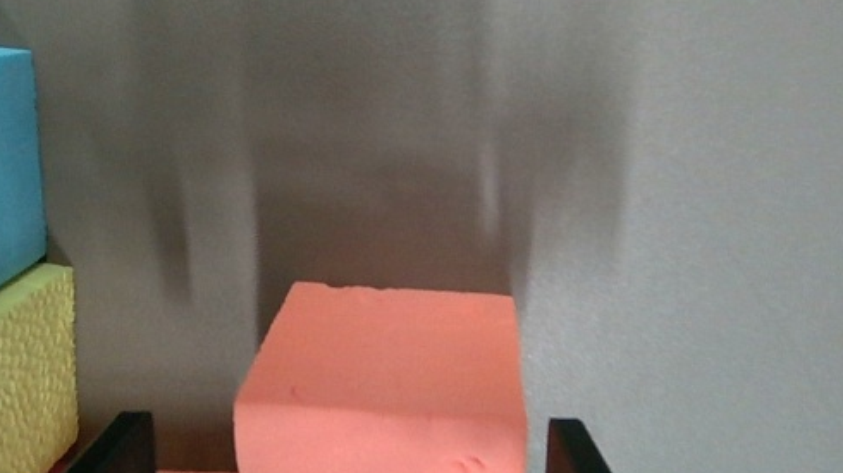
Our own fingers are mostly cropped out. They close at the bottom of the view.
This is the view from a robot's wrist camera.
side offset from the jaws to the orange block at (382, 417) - right 0.8 cm
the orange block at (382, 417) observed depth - 13.1 cm
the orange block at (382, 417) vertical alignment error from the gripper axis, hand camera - up 2.3 cm
